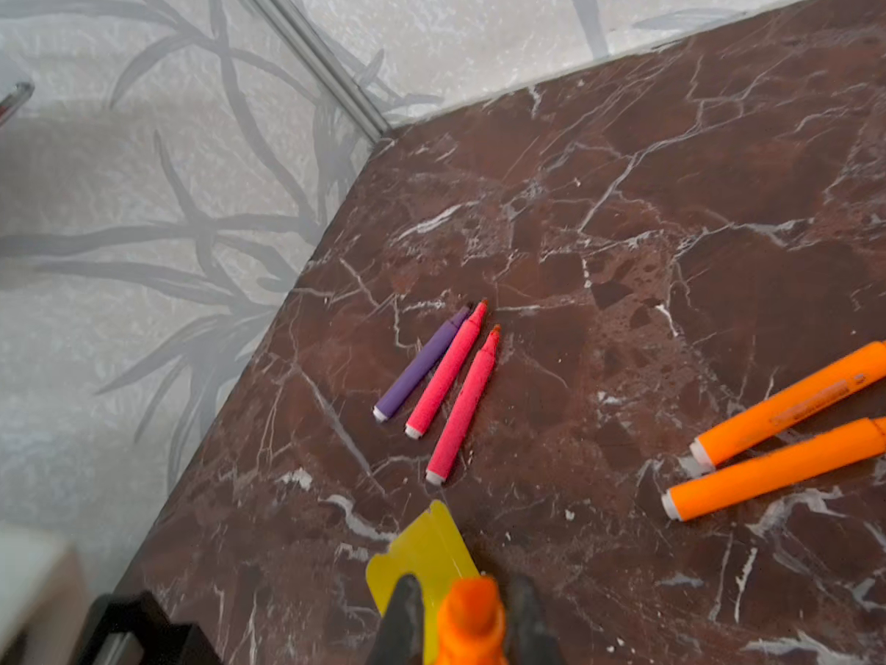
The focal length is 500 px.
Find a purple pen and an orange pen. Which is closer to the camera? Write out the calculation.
Purple pen: pixel (438, 343), depth ~ 42.4 cm
Orange pen: pixel (869, 364), depth ~ 23.6 cm
Compare the depths: 23.6 < 42.4
Closer to the camera: orange pen
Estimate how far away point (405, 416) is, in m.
0.42
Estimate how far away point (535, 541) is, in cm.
29.7
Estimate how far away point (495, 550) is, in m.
0.31
